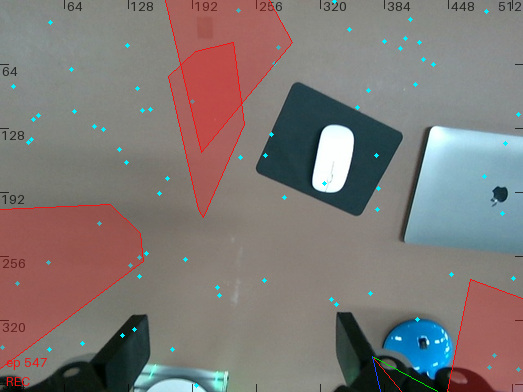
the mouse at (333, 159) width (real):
2.3 in
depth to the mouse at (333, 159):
20.8 in
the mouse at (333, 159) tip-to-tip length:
4.5 in
